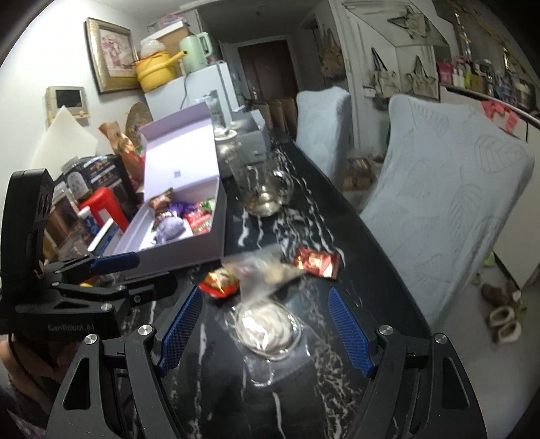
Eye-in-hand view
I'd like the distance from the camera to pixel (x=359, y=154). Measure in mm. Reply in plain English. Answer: Pixel (x=359, y=154) lies at roughly 1809 mm from the camera.
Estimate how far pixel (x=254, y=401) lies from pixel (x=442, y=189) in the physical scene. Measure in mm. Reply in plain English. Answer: In the real scene, pixel (x=442, y=189) and pixel (x=254, y=401) are separated by 515 mm, point to point.
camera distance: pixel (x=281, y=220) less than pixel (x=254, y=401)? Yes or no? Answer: no
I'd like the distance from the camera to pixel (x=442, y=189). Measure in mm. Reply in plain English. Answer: The scene depth at pixel (x=442, y=189) is 333 mm.
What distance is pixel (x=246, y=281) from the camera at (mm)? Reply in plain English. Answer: The scene depth at pixel (x=246, y=281) is 240 mm.
